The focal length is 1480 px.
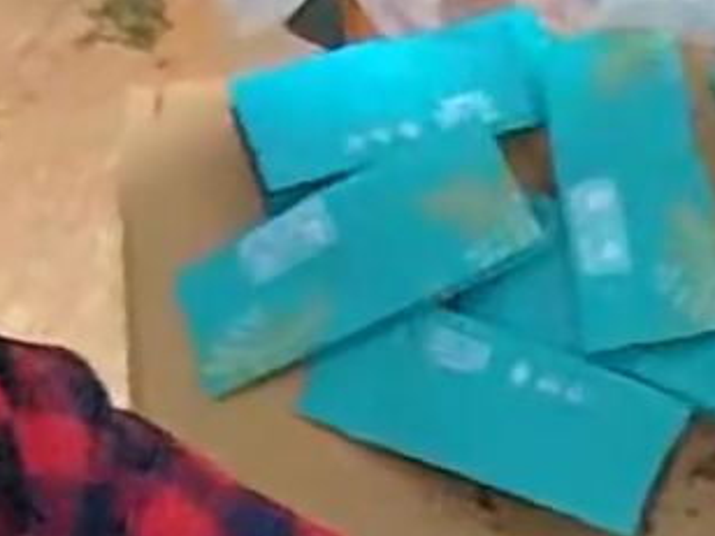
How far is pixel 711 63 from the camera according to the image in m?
0.585

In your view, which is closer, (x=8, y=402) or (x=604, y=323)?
(x=8, y=402)

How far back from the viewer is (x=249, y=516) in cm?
40.2

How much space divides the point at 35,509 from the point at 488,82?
0.282 meters

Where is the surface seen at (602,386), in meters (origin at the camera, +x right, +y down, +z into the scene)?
(0.084, 0.041, 0.507)

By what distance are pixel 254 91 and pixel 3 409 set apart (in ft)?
0.841

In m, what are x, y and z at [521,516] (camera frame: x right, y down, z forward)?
(0.057, 0.086, 0.517)

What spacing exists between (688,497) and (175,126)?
248 millimetres

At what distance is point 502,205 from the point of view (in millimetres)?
537

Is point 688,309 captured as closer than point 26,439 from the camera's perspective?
No

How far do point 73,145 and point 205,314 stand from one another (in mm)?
886

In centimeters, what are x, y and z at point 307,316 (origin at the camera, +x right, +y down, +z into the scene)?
(-1.8, 1.8, 54.3)

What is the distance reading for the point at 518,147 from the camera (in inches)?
22.87

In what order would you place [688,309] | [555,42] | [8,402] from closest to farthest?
[8,402]
[688,309]
[555,42]

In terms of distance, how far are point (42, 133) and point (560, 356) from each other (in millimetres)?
983

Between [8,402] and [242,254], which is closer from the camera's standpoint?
[8,402]

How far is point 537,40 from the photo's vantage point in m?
0.578

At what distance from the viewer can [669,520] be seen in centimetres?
51.6

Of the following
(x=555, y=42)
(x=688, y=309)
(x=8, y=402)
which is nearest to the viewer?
(x=8, y=402)

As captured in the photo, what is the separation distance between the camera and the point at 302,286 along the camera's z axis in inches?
21.39

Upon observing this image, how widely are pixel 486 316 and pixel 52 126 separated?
953mm

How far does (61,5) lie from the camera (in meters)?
1.440

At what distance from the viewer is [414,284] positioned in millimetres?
537
